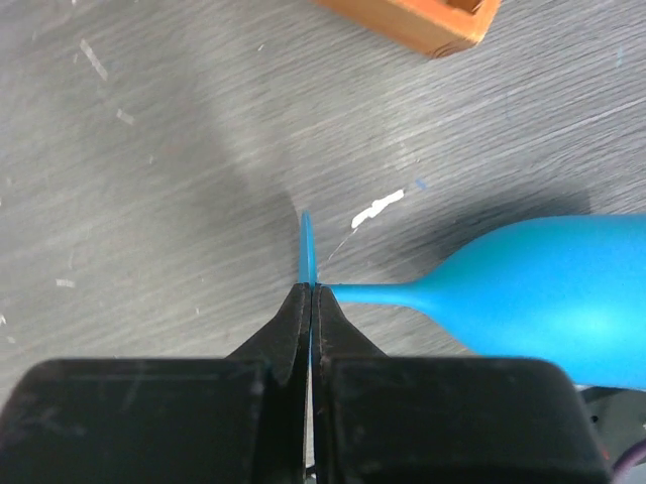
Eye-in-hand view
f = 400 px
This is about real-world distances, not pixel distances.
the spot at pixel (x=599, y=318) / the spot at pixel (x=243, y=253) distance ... 6 inches.
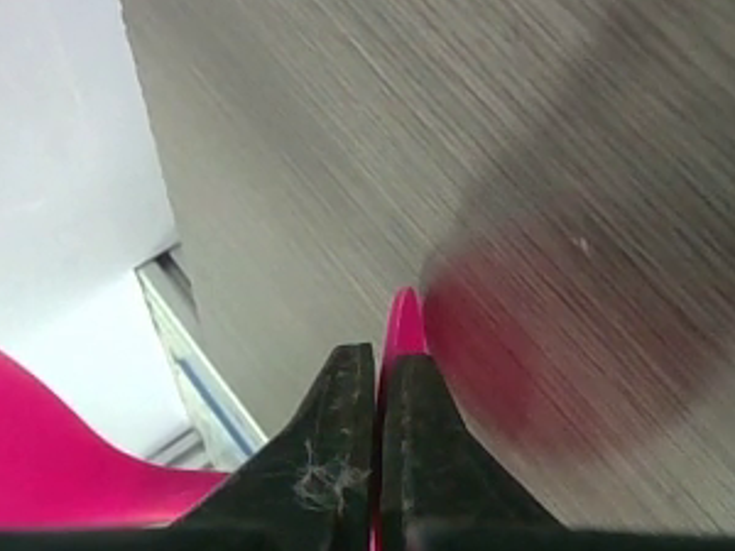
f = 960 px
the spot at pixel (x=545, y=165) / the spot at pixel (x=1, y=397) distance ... 4 inches.
